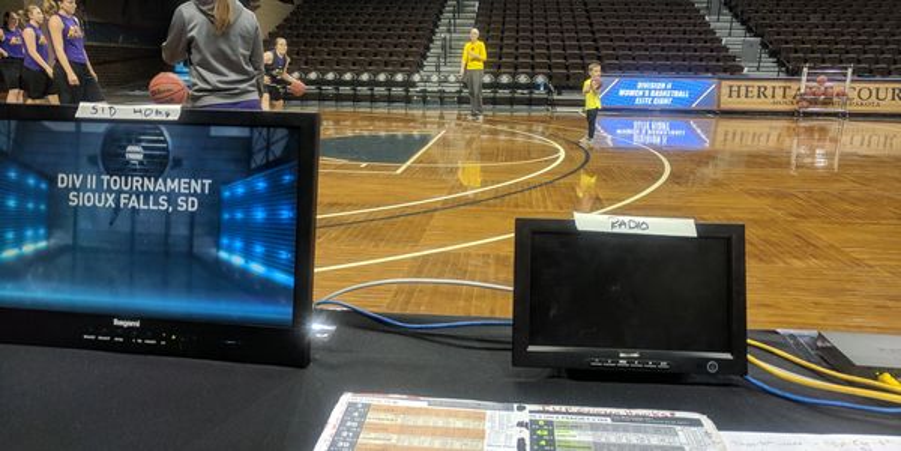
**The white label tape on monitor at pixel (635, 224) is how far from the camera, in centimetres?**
Maybe 108.2 centimetres.

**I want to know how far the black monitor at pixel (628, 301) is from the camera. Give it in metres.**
Its depth is about 1.073 metres.

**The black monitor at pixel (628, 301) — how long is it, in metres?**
Probably 0.246 metres.

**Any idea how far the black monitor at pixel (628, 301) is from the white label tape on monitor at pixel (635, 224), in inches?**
~3.3 inches

